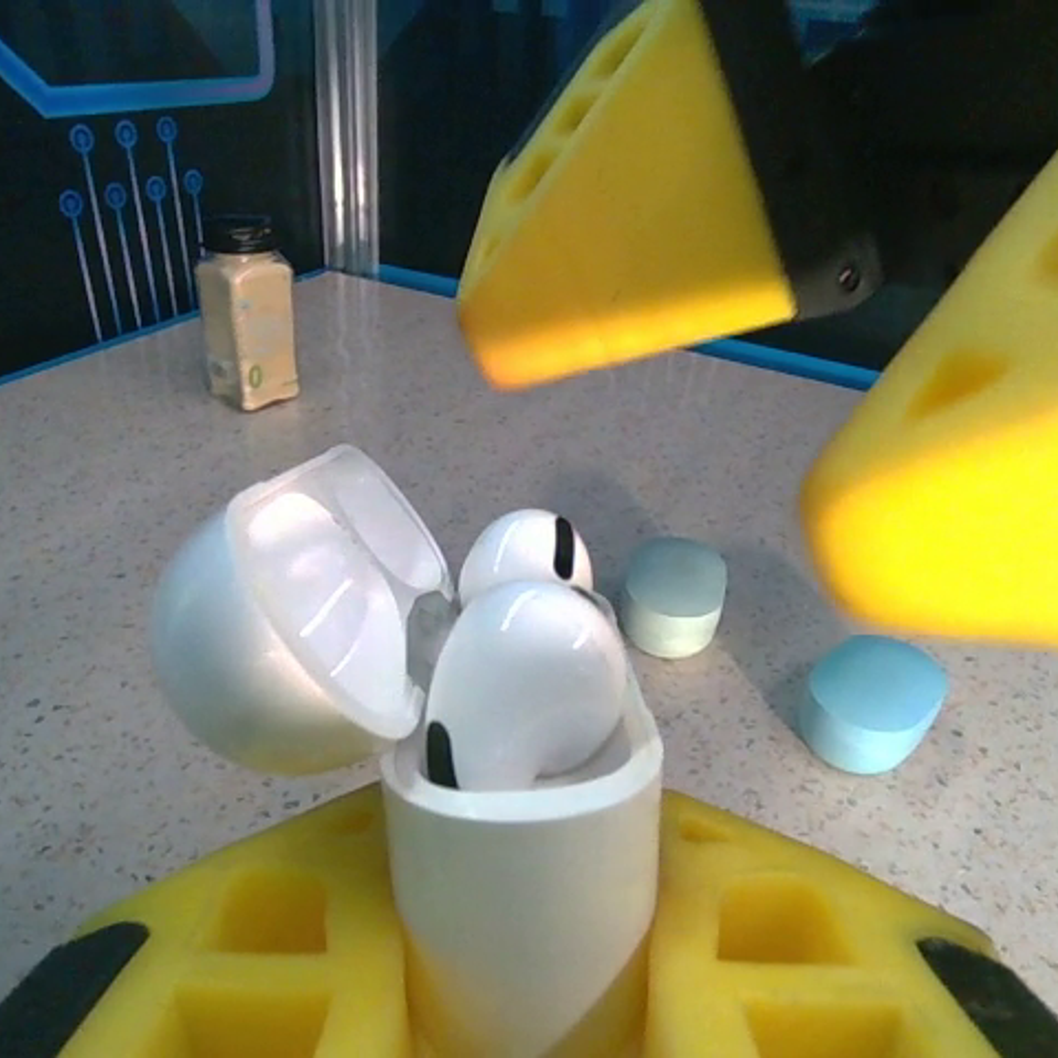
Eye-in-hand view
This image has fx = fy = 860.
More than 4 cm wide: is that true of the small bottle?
Yes
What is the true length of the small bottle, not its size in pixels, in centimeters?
~11.0 cm
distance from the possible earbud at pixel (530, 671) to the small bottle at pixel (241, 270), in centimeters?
~45.8 cm
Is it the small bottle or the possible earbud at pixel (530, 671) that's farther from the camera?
The small bottle
